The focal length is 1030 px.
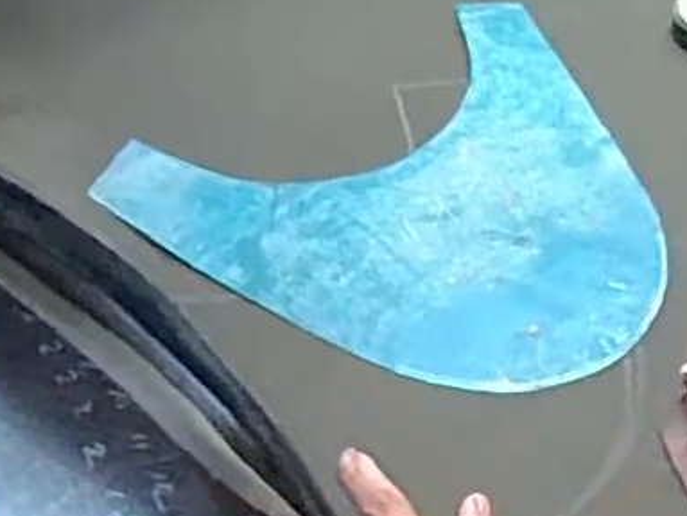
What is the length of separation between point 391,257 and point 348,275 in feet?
0.09

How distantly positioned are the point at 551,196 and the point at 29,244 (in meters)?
0.31

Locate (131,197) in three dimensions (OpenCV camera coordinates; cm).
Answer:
(-13.4, -3.8, 66.4)

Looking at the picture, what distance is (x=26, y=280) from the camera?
1.696ft

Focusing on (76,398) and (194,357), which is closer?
(194,357)

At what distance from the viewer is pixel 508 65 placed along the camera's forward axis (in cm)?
73.1

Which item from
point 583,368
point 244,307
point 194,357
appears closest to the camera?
point 194,357

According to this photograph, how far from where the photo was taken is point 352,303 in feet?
1.94

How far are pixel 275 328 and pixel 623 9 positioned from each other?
0.60m

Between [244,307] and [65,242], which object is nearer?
[65,242]

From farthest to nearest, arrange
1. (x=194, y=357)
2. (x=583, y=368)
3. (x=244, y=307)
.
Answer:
1. (x=244, y=307)
2. (x=583, y=368)
3. (x=194, y=357)

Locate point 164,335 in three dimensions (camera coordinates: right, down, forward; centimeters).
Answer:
(-8.4, 3.6, 49.3)

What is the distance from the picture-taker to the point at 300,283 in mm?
605

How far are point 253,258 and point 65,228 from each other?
129 millimetres

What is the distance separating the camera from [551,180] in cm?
64.6

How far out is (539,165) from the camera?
655mm

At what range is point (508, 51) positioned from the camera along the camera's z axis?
2.431ft

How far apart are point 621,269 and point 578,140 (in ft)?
0.39

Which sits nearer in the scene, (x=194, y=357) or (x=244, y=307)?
(x=194, y=357)

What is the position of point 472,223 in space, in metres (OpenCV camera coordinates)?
(0.079, -0.021, 0.627)

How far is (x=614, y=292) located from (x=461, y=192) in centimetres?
12.0

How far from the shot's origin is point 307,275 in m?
0.61

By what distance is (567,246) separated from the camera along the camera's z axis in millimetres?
607
